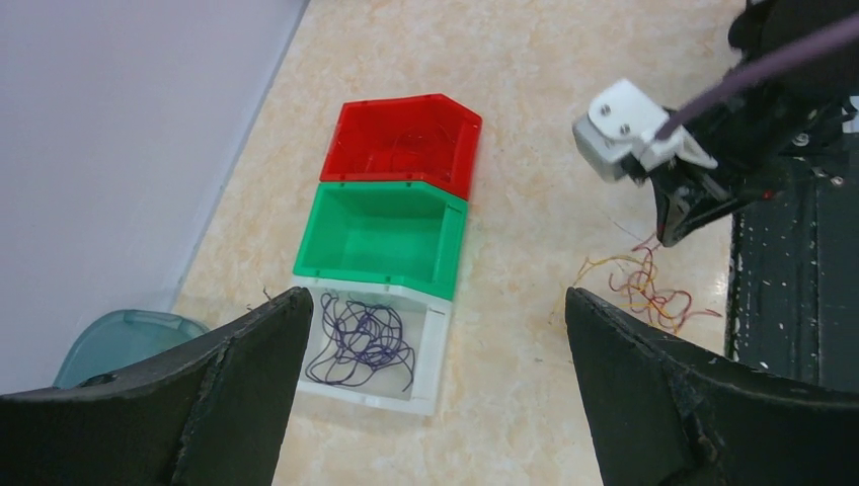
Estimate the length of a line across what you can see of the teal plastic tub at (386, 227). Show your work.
True span ~ 18.4 cm
Edges: (309, 220), (461, 244)
Span in the image = sqrt((461 - 309)**2 + (244 - 220)**2) = 154 px
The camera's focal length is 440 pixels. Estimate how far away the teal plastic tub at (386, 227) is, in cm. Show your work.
Distance from the camera = focal length * true span / span in the image = 440 * 18.4 / 154 = 52.6 cm
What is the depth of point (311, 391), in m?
0.443
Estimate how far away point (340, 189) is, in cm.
53.0
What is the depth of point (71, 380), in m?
0.560
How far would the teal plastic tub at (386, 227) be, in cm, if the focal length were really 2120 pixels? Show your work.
Distance from the camera = focal length * true span / span in the image = 2120 * 18.4 / 154 = 253.3 cm
